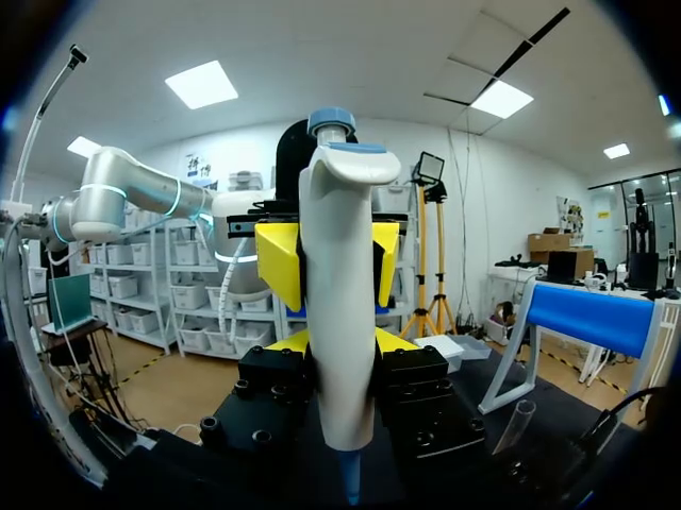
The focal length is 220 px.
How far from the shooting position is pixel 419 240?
177.3cm

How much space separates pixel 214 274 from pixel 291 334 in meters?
1.084

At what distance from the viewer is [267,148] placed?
2275 mm

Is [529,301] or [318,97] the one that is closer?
[529,301]

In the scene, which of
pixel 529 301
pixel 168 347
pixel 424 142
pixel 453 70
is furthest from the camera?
pixel 424 142

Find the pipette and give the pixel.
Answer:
(338, 308)

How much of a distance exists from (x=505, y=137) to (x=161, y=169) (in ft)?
16.173

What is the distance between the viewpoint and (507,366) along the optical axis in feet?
0.966

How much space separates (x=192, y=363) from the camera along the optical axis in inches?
62.76

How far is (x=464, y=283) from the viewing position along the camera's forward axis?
7.955 ft

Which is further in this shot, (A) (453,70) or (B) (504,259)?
(B) (504,259)

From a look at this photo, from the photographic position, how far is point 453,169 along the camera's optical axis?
243.6 cm

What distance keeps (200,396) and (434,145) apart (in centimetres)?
351.4

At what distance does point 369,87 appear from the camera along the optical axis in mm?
1773

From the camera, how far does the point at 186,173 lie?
2.194m

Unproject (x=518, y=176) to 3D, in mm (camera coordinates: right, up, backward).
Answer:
(2636, 1096, -2530)

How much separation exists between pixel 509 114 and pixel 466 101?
2.061 ft

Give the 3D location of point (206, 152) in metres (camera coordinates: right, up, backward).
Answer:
(-1.716, 1.198, -2.216)
